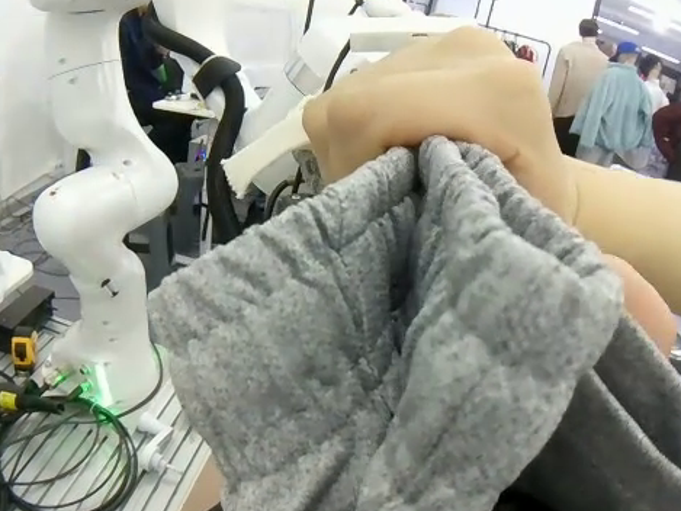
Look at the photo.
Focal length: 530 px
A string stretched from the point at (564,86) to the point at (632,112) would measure 2.1 ft.
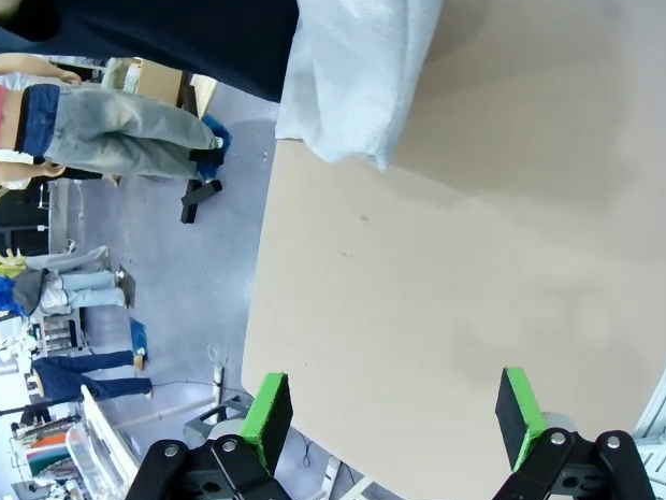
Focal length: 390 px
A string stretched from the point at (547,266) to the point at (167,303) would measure 8.8 ft.
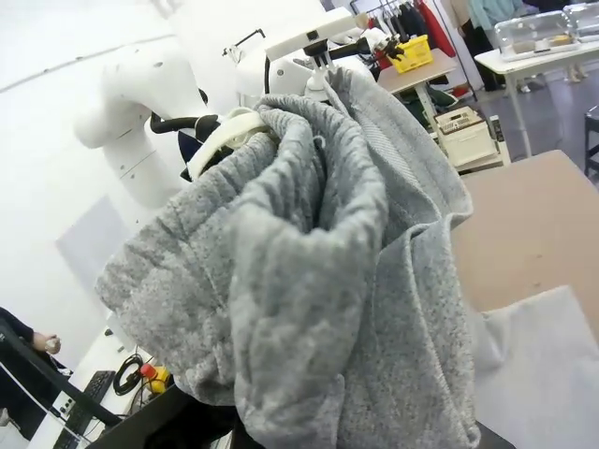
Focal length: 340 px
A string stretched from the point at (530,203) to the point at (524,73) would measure 3.7 ft.
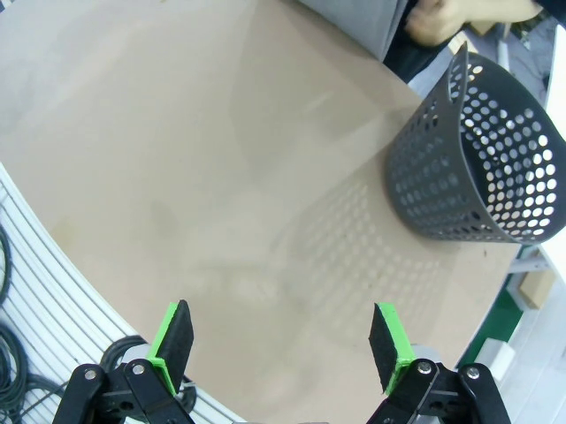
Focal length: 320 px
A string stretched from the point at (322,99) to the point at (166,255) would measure 1.1 ft.
